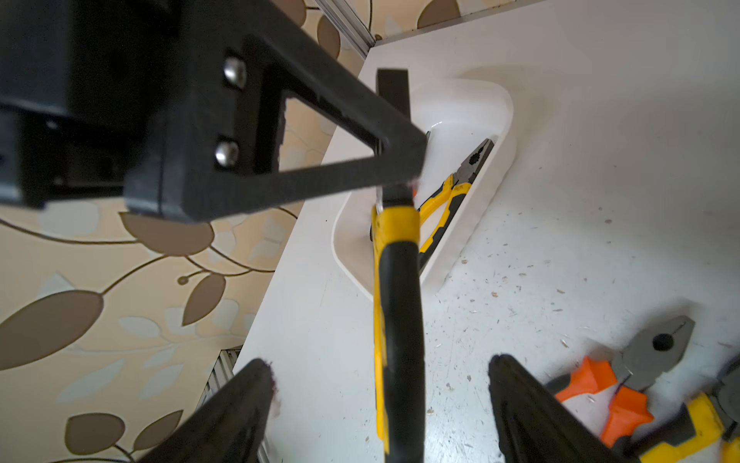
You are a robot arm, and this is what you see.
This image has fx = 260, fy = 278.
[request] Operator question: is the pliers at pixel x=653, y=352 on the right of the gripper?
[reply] Yes
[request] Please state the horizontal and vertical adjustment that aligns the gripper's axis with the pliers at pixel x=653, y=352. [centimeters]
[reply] 18.8 to the right and 6.2 down
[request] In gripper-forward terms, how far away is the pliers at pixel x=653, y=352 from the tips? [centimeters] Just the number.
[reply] 6.0
